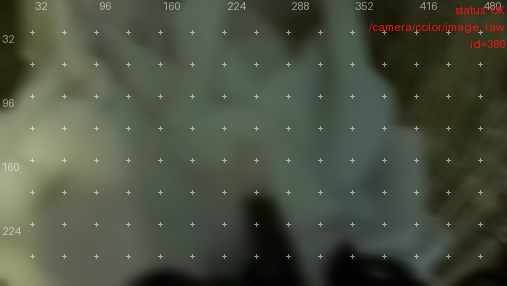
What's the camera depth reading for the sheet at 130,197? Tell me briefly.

Depth: 0.171 m.

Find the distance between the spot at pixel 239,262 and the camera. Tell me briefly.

Approximately 0.163 m.

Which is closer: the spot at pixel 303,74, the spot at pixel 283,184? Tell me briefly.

Looks like the spot at pixel 283,184.

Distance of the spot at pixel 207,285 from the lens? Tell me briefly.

0.130 m, roughly.

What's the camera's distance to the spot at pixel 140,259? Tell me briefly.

0.170 m, roughly.

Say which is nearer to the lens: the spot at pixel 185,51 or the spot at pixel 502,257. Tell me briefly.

The spot at pixel 185,51 sits closer.

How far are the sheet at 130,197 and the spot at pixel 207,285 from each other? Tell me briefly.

About 0.049 m.

